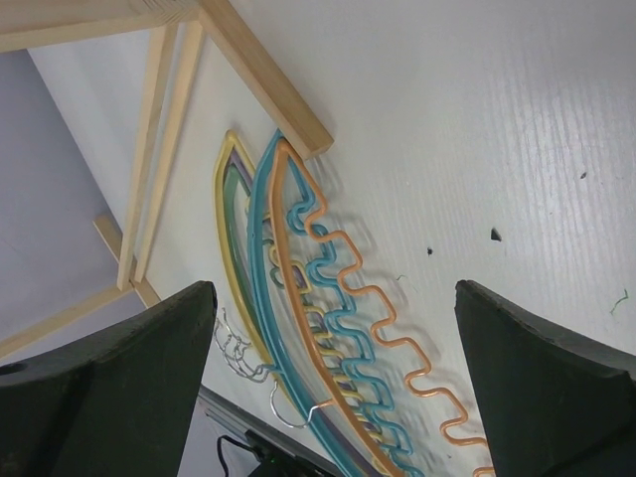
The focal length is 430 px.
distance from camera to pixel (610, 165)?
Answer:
Somewhere near 177 millimeters.
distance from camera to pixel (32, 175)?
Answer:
Somewhere near 734 millimeters.
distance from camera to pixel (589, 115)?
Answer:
Somewhere near 175 millimeters.
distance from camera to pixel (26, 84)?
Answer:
Somewhere near 725 millimeters.
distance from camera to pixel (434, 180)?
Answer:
Somewhere near 245 millimeters.
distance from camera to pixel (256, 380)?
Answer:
Somewhere near 601 millimeters.
